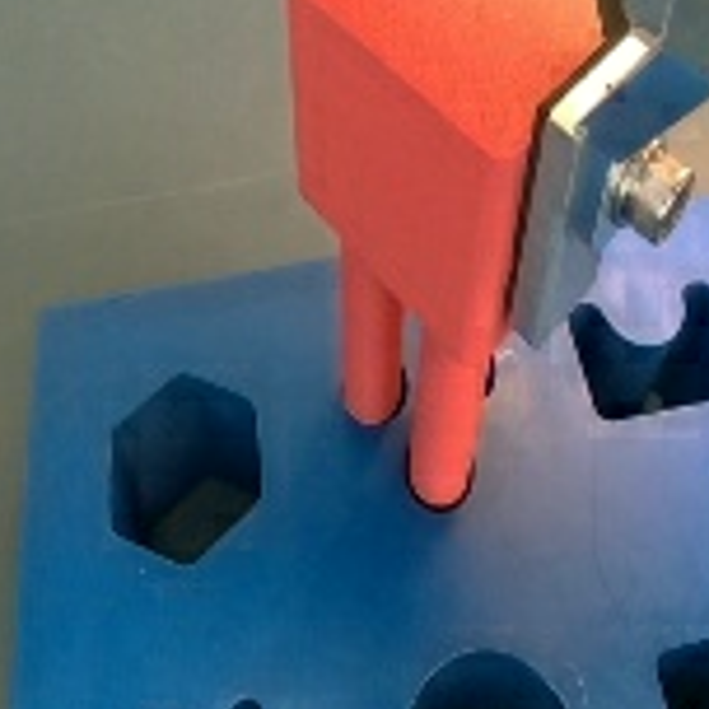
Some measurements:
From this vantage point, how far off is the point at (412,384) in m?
Roughly 0.211 metres
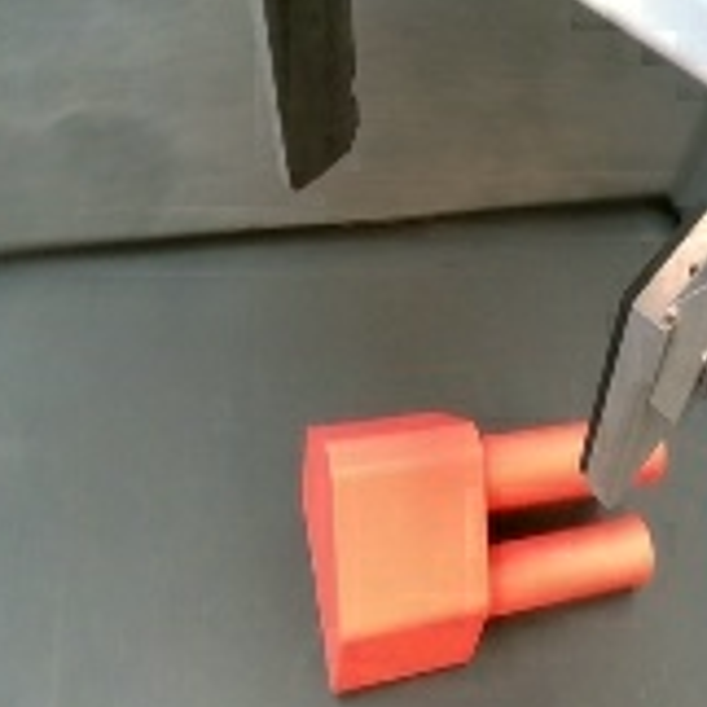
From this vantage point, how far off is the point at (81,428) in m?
Roughly 0.241 metres
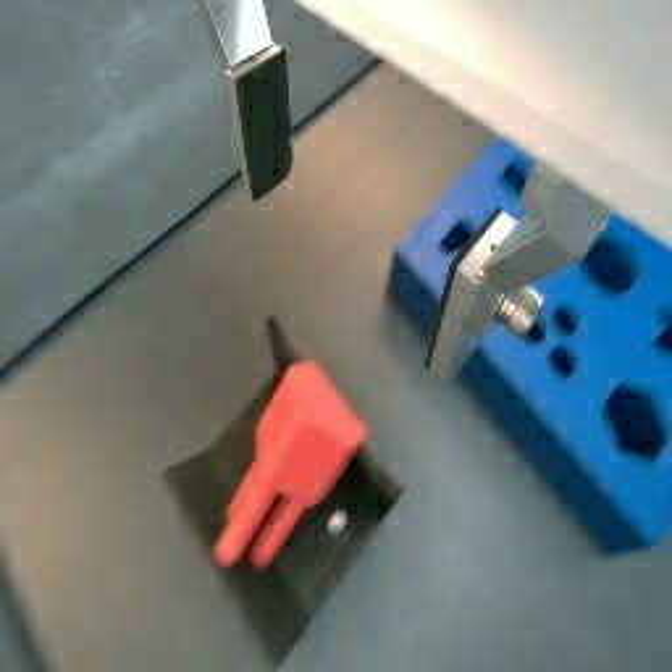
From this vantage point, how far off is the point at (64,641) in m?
Roughly 0.276 metres
